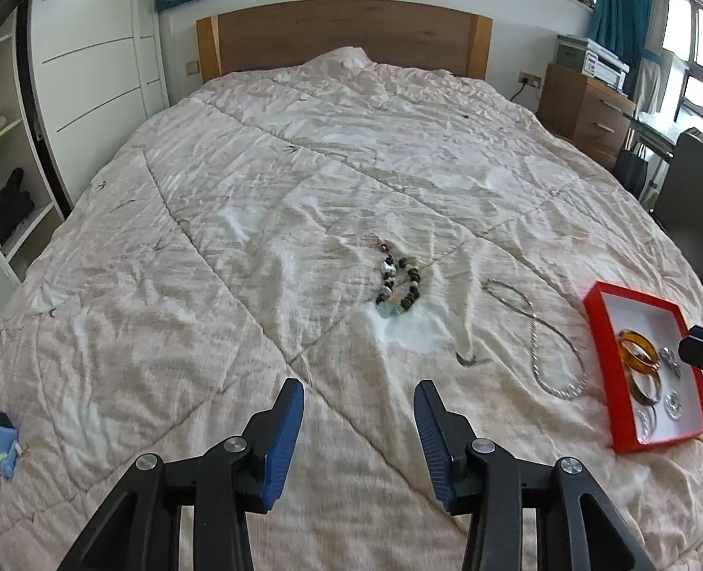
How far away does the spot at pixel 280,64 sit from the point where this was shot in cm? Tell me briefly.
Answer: Maybe 127.4 cm.
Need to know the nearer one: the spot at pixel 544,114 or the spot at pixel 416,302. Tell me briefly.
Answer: The spot at pixel 416,302 is closer.
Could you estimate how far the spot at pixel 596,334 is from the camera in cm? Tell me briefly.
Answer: Close to 26.6 cm.
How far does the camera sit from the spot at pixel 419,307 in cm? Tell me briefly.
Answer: Around 29.4 cm.
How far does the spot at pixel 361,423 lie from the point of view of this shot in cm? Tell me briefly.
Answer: Depth: 21.5 cm.
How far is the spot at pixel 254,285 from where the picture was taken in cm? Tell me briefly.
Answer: About 31.2 cm from the camera.
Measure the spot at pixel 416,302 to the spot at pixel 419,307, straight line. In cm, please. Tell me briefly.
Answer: My estimate is 0.6 cm.
